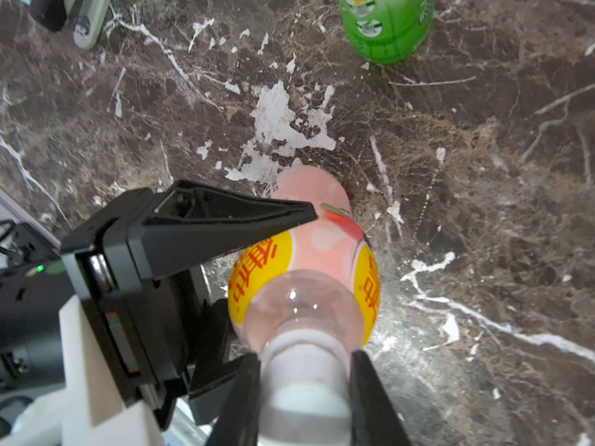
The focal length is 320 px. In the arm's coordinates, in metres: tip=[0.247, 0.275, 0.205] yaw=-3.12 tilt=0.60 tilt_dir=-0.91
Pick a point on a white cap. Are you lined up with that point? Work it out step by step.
White cap: pixel (305, 403)
Where the gripper would land if lowered straight down: (306, 372)
Error right in the image ≈ 0.004 m
Error up in the image ≈ -0.001 m
Image right, in the arm's axes = (cos(yaw), sin(yaw)) = (cos(-3.12), sin(-3.12)) = (-1.000, -0.022)
Image up, in the arm's axes = (-sin(yaw), cos(yaw)) = (0.022, -1.000)
Move = error right · image right + error up · image up = 0.004 · (-1.000, -0.022) + (-0.001) · (0.022, -1.000) = (-0.004, 0.001) m
Target = tip + move = (0.247, 0.275) + (-0.004, 0.001) = (0.243, 0.276) m
Distance to move = √((-0.004)² + 0.001²) = 0.004 m
Lined up (within 0.02 m)? 0.004 < 0.02, so yes
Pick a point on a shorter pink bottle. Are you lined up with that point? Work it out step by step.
Shorter pink bottle: pixel (305, 279)
Where the gripper would land if lowered straight down: (306, 372)
Error right in the image ≈ -0.012 m
Error up in the image ≈ 0.019 m
Image right, in the arm's axes = (cos(yaw), sin(yaw)) = (cos(-3.12), sin(-3.12)) = (-1.000, -0.022)
Image up, in the arm's axes = (-sin(yaw), cos(yaw)) = (0.022, -1.000)
Move = error right · image right + error up · image up = -0.012 · (-1.000, -0.022) + 0.019 · (0.022, -1.000) = (0.012, -0.019) m
Target = tip + move = (0.247, 0.275) + (0.012, -0.019) = (0.259, 0.256) m
Distance to move = √(0.012² + (-0.019)²) = 0.022 m
Lined up (within 0.02 m)? 0.022 ≥ 0.02, so no
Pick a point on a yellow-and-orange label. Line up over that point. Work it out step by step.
Yellow-and-orange label: pixel (264, 260)
Where the gripper would land if lowered straight down: (306, 372)
Error right in the image ≈ -0.030 m
Error up in the image ≈ 0.025 m
Image right, in the arm's axes = (cos(yaw), sin(yaw)) = (cos(-3.12), sin(-3.12)) = (-1.000, -0.022)
Image up, in the arm's axes = (-sin(yaw), cos(yaw)) = (0.022, -1.000)
Move = error right · image right + error up · image up = -0.030 · (-1.000, -0.022) + 0.025 · (0.022, -1.000) = (0.031, -0.024) m
Target = tip + move = (0.247, 0.275) + (0.031, -0.024) = (0.278, 0.251) m
Distance to move = √(0.031² + (-0.024)²) = 0.039 m
Lined up to begin with (within 0.02 m)? 0.039 ≥ 0.02, so no
